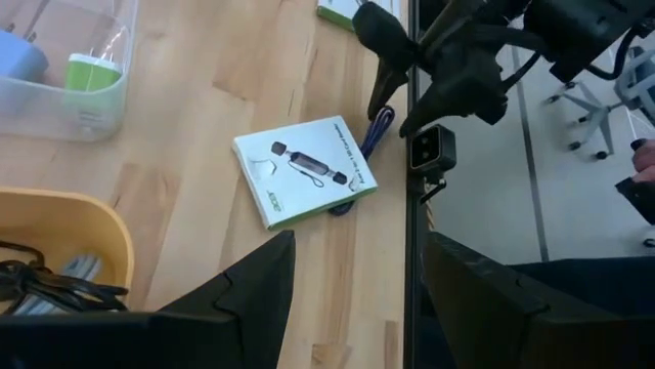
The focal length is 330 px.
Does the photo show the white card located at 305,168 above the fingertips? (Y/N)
Y.
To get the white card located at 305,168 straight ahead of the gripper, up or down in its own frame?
Down.
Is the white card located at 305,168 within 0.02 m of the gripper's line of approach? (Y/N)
N.
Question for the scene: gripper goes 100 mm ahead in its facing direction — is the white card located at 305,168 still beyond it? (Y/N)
Y.
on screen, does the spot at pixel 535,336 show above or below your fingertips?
Below.
